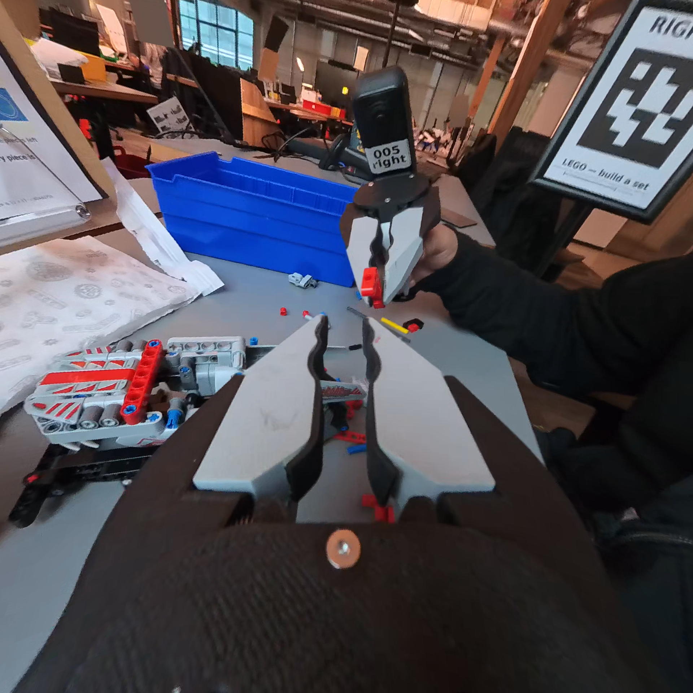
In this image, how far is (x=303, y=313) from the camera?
0.356 m

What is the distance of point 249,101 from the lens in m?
0.832

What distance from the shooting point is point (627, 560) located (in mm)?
209

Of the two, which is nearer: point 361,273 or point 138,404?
point 138,404

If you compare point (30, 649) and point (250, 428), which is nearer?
point (250, 428)

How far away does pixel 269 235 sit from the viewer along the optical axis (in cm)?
39.2

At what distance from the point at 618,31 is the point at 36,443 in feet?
3.176

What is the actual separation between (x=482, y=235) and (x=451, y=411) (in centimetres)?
64.7

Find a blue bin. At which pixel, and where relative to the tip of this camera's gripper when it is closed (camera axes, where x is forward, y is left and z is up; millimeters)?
(255, 214), offset (221, 117, 154)

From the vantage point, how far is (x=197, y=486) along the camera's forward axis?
0.208 ft

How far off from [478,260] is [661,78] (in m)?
0.560

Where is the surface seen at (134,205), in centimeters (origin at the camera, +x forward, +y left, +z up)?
(38.8, 28.2, 18.8)

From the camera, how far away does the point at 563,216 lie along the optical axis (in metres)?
0.974

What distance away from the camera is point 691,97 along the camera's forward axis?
19.72 inches

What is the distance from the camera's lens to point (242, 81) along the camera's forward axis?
828 mm

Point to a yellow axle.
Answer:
[394,326]

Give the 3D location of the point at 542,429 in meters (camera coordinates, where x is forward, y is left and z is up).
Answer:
(0.463, -0.313, -0.132)

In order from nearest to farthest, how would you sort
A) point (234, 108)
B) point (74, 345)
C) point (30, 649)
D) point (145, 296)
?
point (30, 649) < point (74, 345) < point (145, 296) < point (234, 108)
